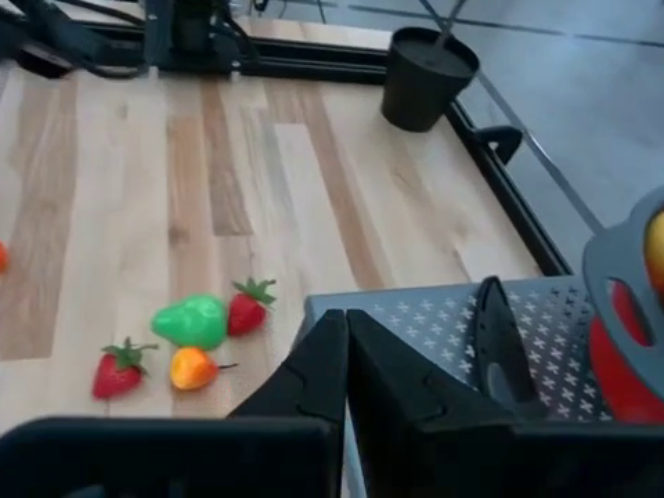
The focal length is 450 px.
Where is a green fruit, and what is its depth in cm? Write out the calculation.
Location: (187, 323)
Opposite edges: (151, 322), (226, 322)
Size in pixels = 226 - 151 = 75 px
True size ≈ 6.1 cm
Depth = focal length × true size / size in pixels = 450 × 6.1 / 75 = 36.6 cm
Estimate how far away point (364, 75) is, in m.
0.673
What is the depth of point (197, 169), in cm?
49.5
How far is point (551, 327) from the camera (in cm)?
27.8
